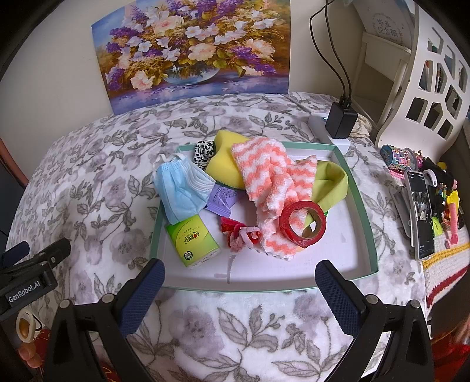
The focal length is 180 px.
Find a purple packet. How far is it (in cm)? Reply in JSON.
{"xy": [220, 200], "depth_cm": 23.2}
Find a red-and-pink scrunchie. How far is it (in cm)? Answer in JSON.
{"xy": [239, 234], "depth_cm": 20.3}
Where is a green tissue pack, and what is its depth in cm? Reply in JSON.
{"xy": [192, 239], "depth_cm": 21.3}
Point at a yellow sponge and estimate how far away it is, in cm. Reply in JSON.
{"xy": [225, 162], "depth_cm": 22.4}
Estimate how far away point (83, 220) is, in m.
0.264
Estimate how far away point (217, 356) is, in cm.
16.0
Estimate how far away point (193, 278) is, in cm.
21.2
